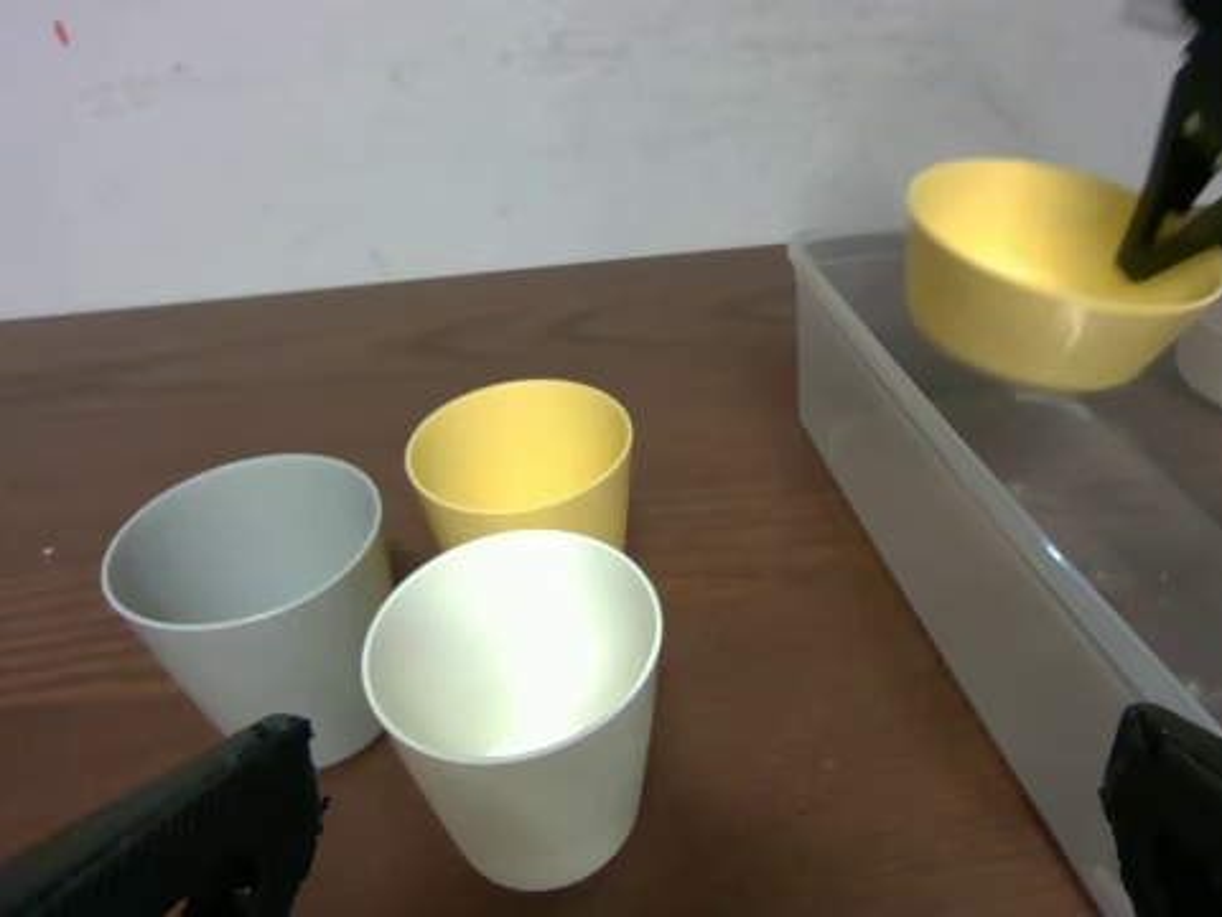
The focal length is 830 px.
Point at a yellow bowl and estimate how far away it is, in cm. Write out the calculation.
Pixel: (1032, 309)
Edge pixels: (910, 238), (1191, 318)
Size in pixels = sqrt((1191 - 910)**2 + (318 - 238)**2) = 292 px
True size ~ 10.3 cm
Distance = focal length * true size / size in pixels = 830 * 10.3 / 292 = 29.3 cm
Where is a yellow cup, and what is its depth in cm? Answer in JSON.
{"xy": [523, 447], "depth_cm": 31.6}
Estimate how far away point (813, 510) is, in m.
0.379
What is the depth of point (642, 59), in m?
0.523
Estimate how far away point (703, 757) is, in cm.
27.6
